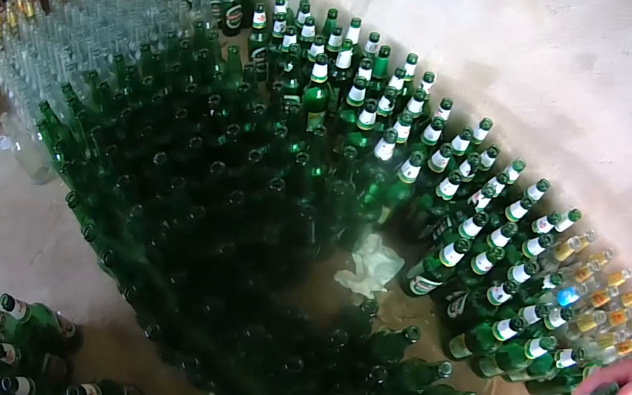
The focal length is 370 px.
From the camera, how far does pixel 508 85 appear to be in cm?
73.5

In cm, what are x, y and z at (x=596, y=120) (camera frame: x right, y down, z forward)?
(56.4, -18.5, 59.2)

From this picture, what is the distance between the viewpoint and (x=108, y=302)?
72.9cm

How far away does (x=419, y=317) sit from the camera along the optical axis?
30.70 inches

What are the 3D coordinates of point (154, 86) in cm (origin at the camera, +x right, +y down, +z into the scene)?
(-41.9, -29.4, 86.3)

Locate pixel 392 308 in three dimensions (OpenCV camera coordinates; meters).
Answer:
(0.170, 0.249, 0.790)

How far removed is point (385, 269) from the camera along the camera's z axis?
0.837 meters

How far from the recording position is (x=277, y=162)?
30.06 inches

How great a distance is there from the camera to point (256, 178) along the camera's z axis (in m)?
0.748

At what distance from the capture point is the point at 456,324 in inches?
27.88

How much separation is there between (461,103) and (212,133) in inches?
23.51

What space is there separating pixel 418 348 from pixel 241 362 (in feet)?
1.288

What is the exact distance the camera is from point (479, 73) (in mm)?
781

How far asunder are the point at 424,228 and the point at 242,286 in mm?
416

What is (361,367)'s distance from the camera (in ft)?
1.885
